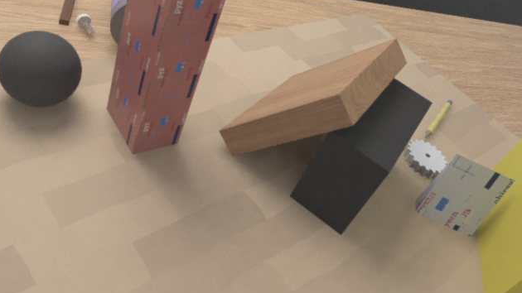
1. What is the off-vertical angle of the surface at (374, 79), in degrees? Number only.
53
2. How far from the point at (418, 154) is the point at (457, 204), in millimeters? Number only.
79
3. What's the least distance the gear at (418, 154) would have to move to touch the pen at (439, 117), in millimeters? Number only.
16
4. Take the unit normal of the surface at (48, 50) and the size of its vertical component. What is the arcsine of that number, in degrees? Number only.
67
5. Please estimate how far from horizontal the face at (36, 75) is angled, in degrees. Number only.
61
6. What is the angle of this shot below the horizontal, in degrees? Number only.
42
